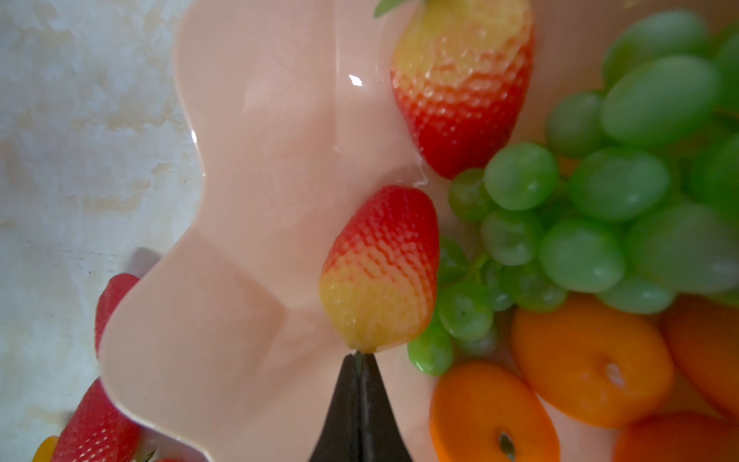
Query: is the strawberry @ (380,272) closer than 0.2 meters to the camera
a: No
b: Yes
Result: b: Yes
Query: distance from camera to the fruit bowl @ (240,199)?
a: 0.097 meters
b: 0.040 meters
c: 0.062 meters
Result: a: 0.097 meters
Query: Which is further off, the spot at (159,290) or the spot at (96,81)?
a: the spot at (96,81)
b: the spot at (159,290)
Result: a: the spot at (96,81)
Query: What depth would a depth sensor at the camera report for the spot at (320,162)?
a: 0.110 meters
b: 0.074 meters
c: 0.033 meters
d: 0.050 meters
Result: a: 0.110 meters
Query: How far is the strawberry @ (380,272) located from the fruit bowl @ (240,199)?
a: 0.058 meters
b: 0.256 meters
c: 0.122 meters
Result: a: 0.058 meters
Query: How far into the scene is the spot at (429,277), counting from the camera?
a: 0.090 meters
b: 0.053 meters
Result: a: 0.090 meters
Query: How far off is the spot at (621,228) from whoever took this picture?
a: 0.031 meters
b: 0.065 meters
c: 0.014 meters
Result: b: 0.065 meters
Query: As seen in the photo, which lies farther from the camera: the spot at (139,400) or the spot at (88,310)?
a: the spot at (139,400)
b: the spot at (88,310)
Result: b: the spot at (88,310)
